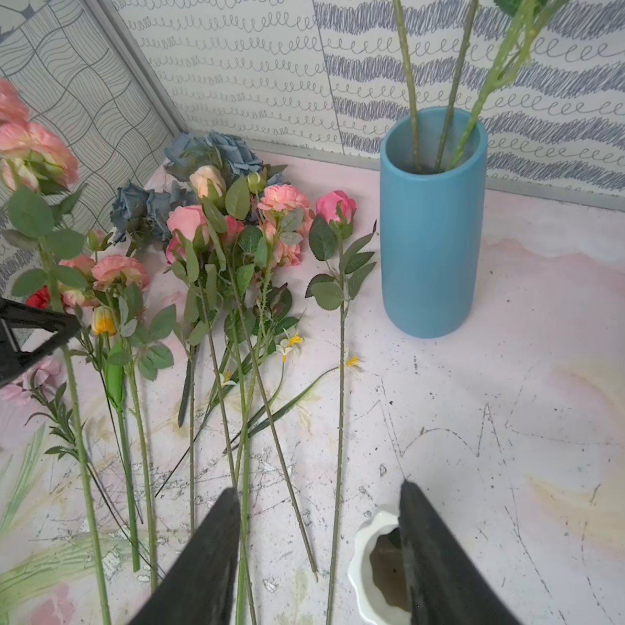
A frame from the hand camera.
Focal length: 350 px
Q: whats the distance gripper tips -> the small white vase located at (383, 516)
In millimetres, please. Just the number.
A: 110
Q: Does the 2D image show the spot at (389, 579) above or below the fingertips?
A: below
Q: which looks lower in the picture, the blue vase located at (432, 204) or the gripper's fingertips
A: the gripper's fingertips
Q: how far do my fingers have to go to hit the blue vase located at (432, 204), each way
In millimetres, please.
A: 79 to the right, then 37 up, then 183 forward
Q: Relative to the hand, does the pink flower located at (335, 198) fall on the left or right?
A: right
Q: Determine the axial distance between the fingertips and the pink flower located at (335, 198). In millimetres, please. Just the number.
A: 415
